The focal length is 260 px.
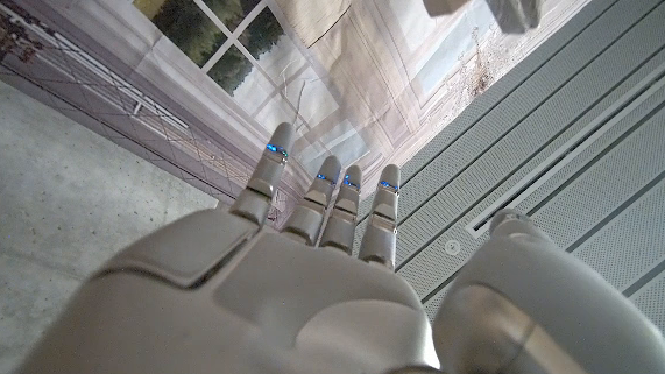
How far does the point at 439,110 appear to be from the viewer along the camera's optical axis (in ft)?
2.32

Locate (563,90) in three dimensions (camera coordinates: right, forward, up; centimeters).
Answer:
(127.8, 137.1, 49.4)

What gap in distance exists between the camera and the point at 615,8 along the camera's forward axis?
1.43 meters

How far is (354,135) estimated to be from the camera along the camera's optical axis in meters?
0.65

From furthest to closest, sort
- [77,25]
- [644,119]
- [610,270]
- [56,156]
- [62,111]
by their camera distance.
[644,119]
[610,270]
[56,156]
[62,111]
[77,25]

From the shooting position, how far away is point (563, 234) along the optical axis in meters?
1.06

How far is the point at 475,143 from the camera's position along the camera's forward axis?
4.904ft

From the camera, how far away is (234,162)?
0.64m

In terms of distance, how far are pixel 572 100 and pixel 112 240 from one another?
1.94m

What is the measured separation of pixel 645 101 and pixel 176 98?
188.5cm

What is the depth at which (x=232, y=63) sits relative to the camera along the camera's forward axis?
52.2 cm

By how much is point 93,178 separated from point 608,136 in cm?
189.2

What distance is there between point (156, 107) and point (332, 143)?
1.205 feet

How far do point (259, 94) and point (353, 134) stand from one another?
0.763ft

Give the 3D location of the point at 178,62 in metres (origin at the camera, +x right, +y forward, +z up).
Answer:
(-0.278, 0.491, 0.209)

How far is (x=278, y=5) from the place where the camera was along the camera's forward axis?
1.587ft

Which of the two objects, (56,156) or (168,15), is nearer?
(168,15)

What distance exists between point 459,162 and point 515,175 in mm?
293

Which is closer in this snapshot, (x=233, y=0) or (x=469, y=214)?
(x=233, y=0)

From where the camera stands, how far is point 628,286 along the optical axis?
0.88 m

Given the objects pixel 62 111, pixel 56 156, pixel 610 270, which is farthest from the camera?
pixel 610 270

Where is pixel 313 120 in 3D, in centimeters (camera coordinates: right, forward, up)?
(-4.3, 62.6, 14.7)

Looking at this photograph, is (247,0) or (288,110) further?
(288,110)
